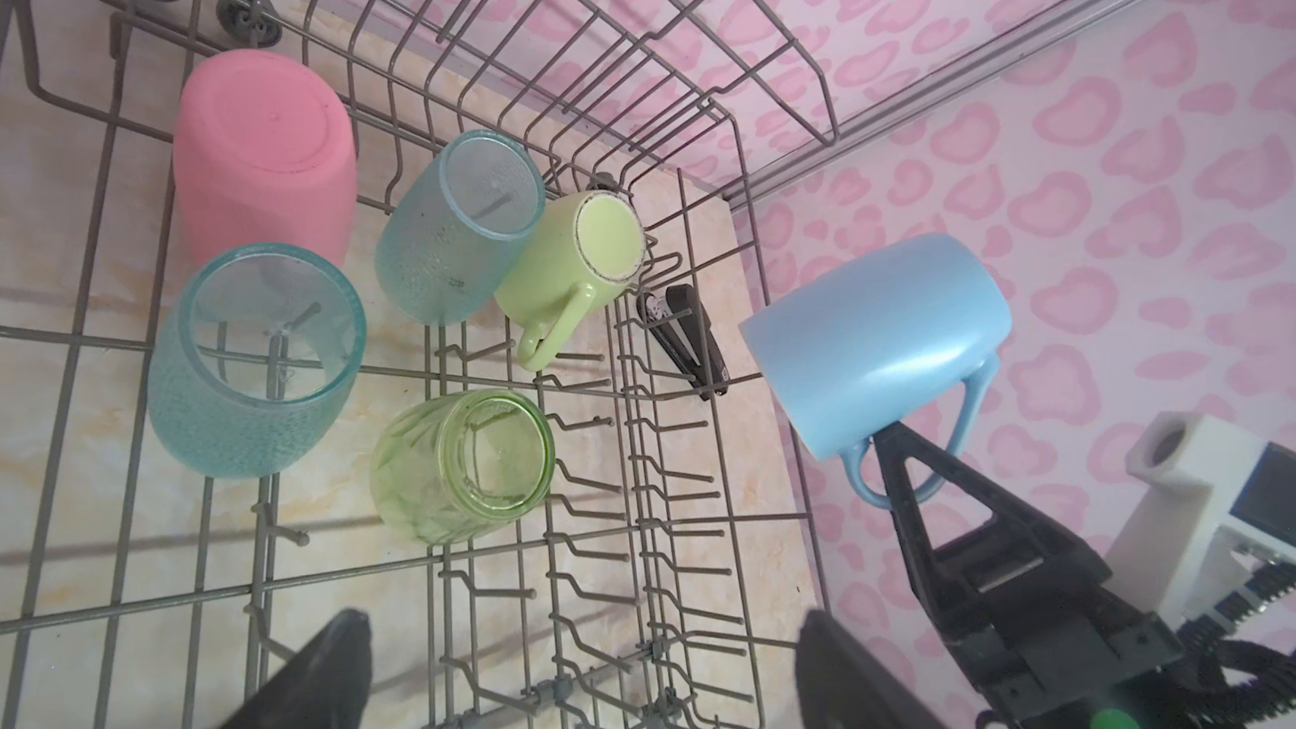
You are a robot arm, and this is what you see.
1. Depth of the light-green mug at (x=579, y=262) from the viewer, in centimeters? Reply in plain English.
About 31.0 cm.
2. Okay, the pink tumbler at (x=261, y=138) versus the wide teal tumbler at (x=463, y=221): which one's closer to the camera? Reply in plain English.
Looks like the pink tumbler.
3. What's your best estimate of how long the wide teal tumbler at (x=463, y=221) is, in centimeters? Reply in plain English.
12.0 cm, roughly.
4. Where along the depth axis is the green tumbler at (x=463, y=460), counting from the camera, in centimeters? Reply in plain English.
About 24.3 cm from the camera.
